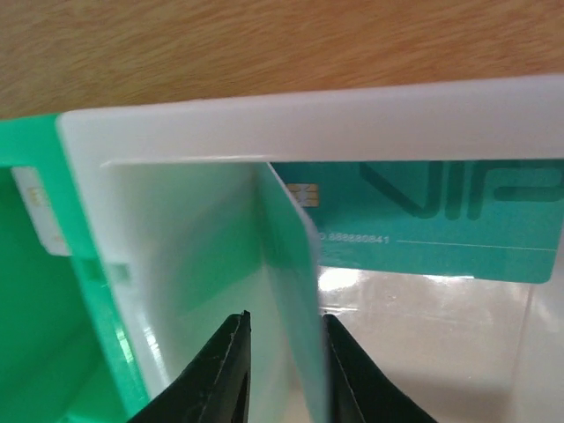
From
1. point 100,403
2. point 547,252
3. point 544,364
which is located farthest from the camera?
point 100,403

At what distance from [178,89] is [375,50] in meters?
0.08

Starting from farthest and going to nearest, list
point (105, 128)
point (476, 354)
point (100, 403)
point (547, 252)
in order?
point (100, 403), point (476, 354), point (547, 252), point (105, 128)

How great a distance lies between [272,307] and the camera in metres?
0.15

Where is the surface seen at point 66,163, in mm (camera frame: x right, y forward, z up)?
(-43, 69, 9)

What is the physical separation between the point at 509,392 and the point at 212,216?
0.15 metres

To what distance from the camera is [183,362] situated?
3.48 inches

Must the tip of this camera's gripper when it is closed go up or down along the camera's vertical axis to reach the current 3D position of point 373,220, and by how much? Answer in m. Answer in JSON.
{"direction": "up", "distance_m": 0.030}

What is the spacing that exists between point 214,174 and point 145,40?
0.08 m

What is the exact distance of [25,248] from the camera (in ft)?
0.55

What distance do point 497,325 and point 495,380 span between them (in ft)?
0.10

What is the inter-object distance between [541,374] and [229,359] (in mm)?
120

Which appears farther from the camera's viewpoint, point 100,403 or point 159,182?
point 100,403

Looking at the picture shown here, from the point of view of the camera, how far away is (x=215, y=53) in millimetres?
130

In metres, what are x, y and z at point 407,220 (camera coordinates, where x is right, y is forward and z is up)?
(0.040, 0.108, -0.004)

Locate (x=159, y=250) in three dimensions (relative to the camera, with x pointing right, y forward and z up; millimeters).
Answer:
(-27, 78, -9)

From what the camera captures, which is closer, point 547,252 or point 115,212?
point 115,212

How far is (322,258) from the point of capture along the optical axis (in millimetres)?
124

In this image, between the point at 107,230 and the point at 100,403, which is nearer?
the point at 107,230

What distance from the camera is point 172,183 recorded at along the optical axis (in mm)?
79

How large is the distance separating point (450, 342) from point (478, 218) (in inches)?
2.77

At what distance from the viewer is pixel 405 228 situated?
0.11 meters

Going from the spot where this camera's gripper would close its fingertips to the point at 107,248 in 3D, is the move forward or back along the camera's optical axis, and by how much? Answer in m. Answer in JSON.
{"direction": "back", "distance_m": 0.021}

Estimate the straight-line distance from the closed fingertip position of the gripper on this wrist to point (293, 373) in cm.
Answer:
9.7

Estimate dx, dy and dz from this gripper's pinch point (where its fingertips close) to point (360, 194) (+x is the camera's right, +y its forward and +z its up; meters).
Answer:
(0.025, 0.014, 0.038)

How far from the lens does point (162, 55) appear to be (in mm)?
137

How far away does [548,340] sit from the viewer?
117mm
